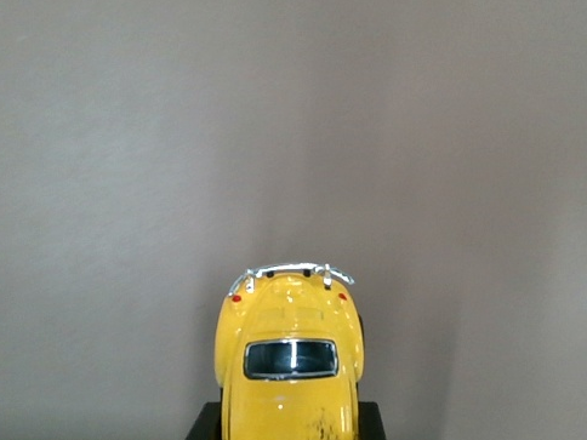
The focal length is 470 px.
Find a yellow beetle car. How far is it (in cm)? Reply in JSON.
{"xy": [289, 338], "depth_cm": 13.6}
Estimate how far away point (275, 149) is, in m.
0.315
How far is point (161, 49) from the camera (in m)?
0.295
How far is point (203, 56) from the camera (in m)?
0.302
